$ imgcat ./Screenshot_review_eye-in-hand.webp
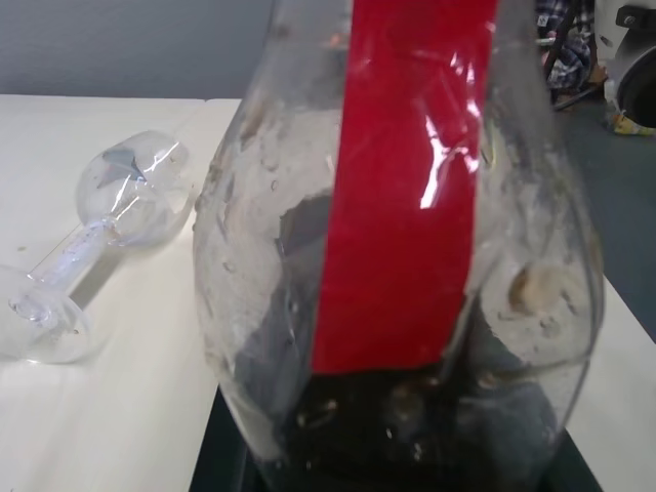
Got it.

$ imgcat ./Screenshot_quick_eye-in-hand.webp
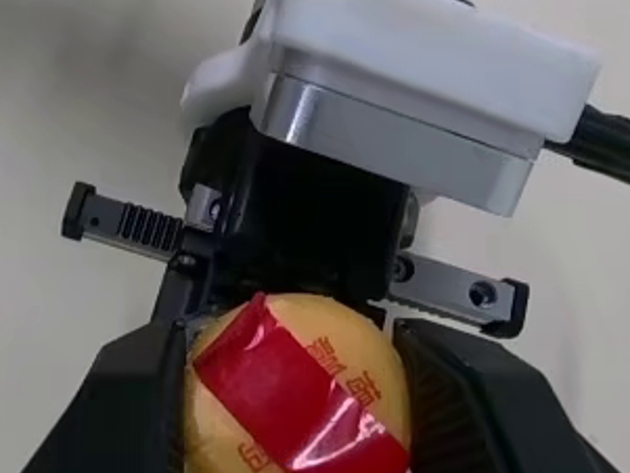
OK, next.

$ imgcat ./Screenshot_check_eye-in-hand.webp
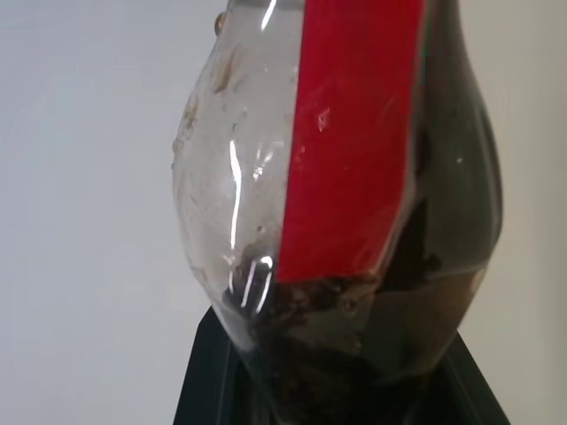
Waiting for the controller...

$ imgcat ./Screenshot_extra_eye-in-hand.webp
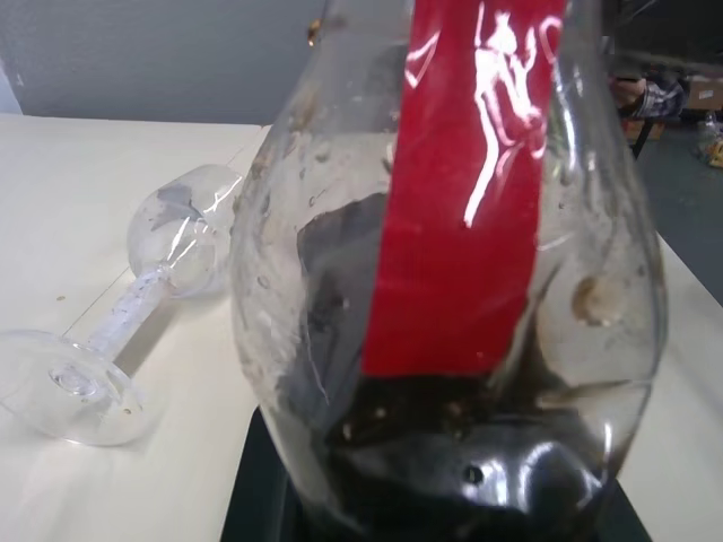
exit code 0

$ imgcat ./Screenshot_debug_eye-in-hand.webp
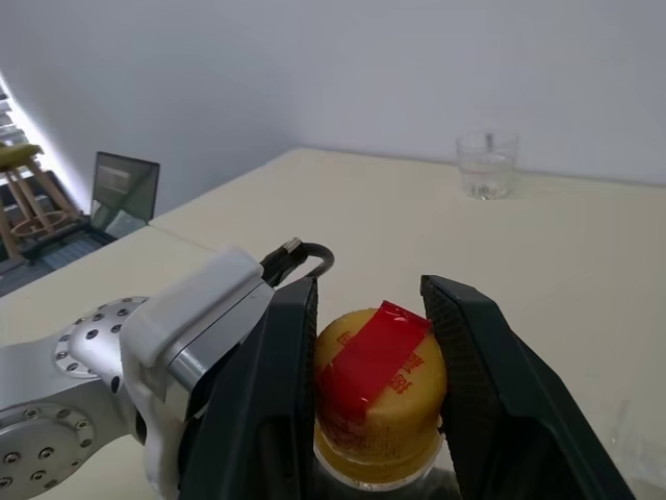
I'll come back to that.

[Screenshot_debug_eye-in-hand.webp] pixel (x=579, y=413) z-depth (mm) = 61
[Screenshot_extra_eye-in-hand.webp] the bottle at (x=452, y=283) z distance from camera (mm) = 69
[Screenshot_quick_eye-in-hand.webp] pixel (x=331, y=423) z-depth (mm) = 84
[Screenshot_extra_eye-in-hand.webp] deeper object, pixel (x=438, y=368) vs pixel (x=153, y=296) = pixel (x=153, y=296)
